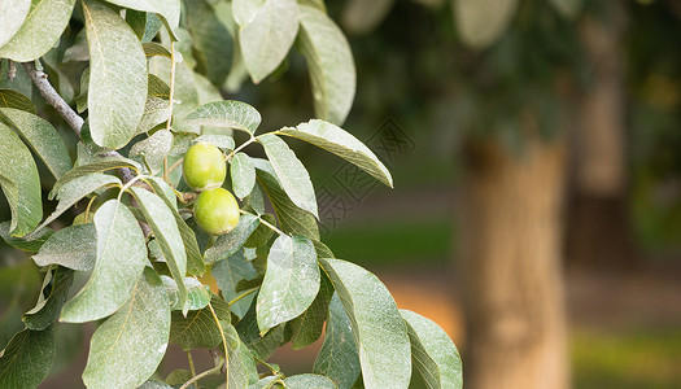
Q: Can you tell whether the unripe fruit at [204, 167] is broader than 3 inches? Yes or no?
A: no
Q: How long is the dusty green leaf at [165, 236] in reality? No need to be exact. Don't use digits.
A: four inches
Q: What is the real-world size of the pair of green fruit at [209, 188] at its longest? No need to be exact. Don't use digits.
A: three inches
